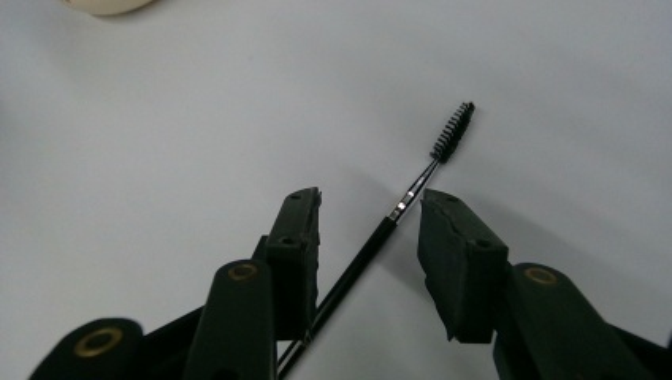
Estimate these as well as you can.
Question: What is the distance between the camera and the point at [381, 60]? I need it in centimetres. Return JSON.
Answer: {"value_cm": 15.7}

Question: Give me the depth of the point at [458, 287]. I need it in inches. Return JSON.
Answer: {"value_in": 2.8}

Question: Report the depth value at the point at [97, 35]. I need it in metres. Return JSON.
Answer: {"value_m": 0.209}

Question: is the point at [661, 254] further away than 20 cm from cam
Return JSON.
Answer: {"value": false}

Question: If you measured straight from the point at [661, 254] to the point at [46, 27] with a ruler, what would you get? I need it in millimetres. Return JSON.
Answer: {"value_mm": 339}

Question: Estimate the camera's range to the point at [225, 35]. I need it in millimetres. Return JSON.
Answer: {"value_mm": 184}

